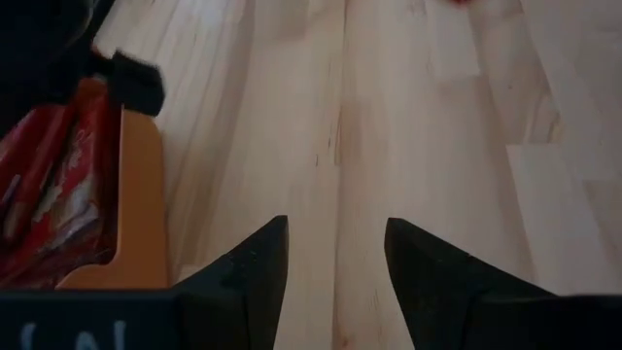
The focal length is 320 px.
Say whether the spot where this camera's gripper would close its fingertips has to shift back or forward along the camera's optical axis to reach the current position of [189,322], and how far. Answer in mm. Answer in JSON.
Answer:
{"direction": "back", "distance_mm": 73}

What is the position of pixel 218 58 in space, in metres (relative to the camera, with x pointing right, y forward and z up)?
(-0.115, 0.378, 0.144)

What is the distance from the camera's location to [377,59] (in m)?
0.33

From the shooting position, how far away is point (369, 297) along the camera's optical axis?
0.22 meters

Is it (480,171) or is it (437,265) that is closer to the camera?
(437,265)

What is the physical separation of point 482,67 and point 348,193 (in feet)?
0.59

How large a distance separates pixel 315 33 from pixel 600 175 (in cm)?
29.8

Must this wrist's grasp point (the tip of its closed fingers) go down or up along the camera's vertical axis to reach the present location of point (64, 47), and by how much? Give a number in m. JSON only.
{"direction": "up", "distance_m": 0.090}

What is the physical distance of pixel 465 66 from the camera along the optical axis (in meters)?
0.30

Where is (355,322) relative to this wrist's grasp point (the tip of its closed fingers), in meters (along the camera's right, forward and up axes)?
(0.018, 0.101, -0.078)

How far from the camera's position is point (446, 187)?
248 millimetres

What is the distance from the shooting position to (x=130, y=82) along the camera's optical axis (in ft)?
0.64

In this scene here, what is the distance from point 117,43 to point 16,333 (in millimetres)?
513

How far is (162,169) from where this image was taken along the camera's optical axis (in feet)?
0.99

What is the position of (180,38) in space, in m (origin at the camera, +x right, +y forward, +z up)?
(-0.176, 0.412, 0.185)

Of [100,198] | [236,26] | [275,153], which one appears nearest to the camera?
[100,198]

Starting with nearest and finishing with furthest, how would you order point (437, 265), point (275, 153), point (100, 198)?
point (437, 265), point (100, 198), point (275, 153)

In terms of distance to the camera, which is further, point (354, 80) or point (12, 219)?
point (354, 80)

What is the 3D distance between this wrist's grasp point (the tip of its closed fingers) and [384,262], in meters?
0.13

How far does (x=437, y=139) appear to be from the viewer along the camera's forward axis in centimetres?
26.9

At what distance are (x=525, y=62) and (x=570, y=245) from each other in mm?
172

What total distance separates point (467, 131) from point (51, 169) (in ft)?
1.12

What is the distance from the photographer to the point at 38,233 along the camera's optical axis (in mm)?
217

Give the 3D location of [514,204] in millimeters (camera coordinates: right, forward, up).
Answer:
(149, 231, -19)

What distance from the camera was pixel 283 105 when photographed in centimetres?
32.2

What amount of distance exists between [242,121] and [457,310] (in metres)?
0.29

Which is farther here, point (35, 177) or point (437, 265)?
point (35, 177)
